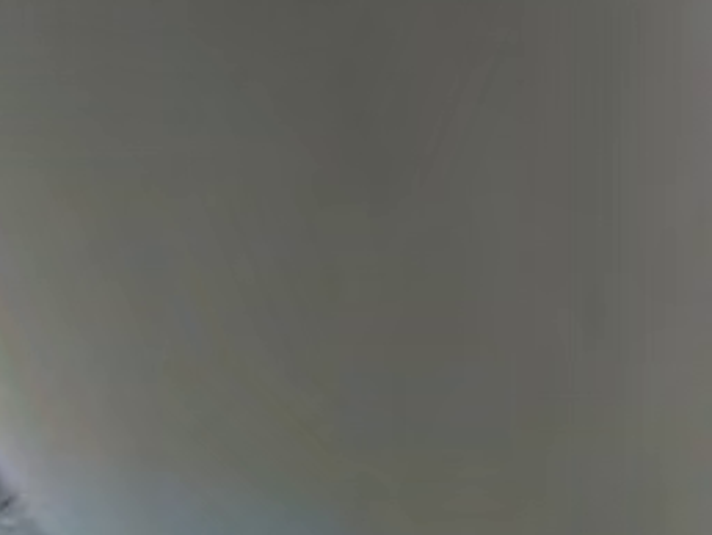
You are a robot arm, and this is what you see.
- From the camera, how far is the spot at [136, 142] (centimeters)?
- roughly 4.7cm
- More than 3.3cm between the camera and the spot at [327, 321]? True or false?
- true
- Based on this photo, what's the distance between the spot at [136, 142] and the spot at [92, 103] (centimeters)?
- roughly 0.2cm
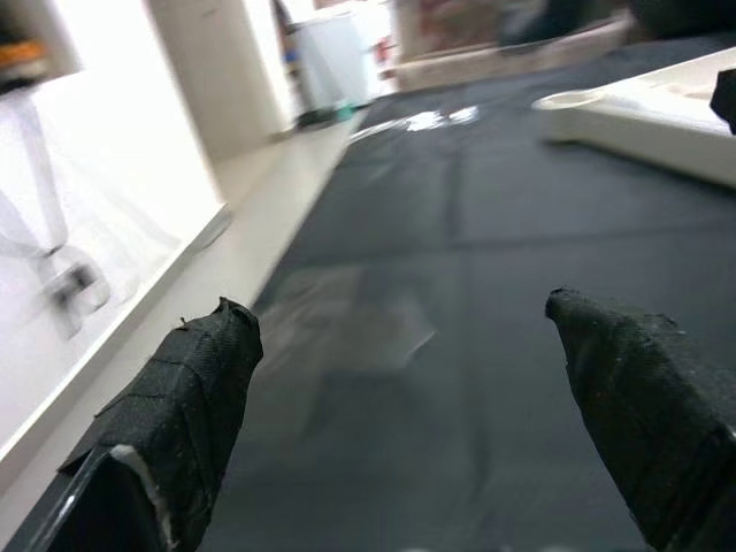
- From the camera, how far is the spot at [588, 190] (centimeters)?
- roughly 38.2cm
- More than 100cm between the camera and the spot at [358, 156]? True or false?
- false
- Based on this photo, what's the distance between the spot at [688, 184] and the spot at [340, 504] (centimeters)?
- roughly 35.6cm
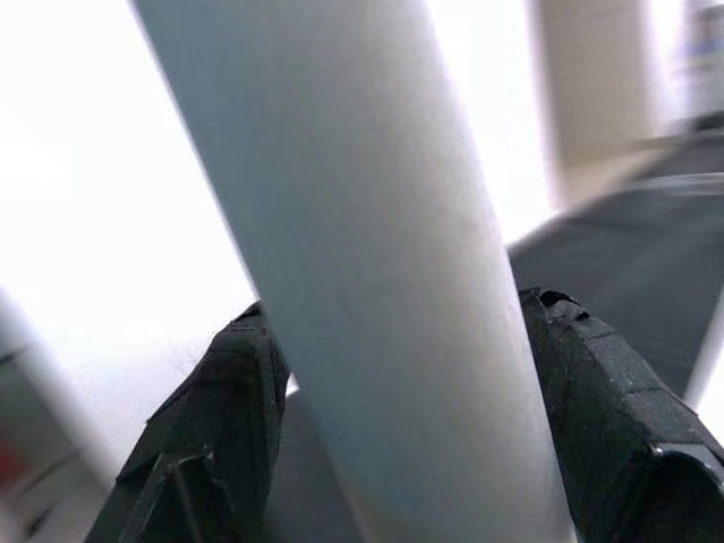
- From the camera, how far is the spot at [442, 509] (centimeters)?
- roughly 6.6cm
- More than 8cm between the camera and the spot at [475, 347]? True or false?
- false
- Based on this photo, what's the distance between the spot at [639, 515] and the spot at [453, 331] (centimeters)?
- roughly 3.5cm
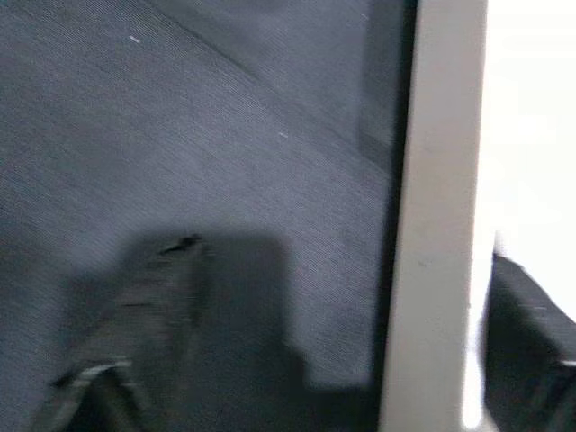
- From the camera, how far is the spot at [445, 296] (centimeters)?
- roughly 8.3cm
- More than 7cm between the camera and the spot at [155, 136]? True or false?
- true
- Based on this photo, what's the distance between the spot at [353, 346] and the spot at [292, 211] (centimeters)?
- roughly 4.6cm
